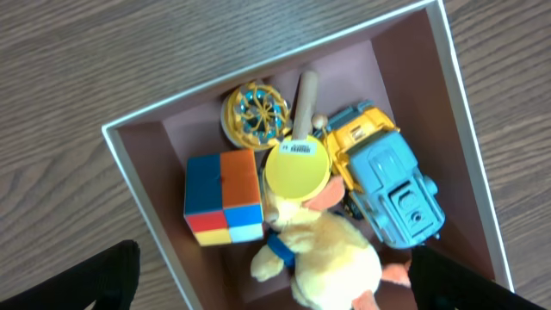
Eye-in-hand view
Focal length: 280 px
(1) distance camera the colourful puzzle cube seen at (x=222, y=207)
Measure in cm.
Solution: About 17.7cm.
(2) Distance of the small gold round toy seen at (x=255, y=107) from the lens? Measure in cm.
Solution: About 20.0cm.
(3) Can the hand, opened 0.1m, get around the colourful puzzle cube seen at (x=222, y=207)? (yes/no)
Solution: Yes.
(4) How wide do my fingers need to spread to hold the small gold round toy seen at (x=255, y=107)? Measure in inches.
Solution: About 1.9in.
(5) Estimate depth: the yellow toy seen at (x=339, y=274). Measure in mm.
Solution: About 187mm.
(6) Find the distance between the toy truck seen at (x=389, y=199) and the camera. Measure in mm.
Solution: About 182mm.
